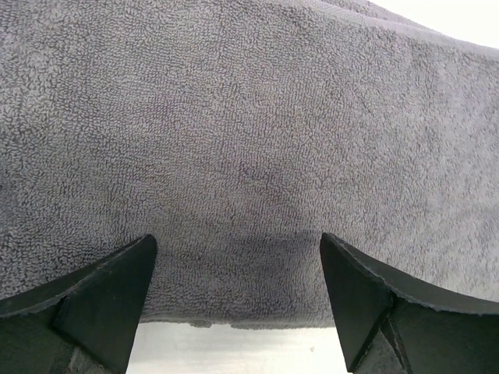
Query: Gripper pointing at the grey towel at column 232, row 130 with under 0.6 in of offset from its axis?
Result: No
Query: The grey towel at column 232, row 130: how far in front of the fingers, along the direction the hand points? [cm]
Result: 4.7
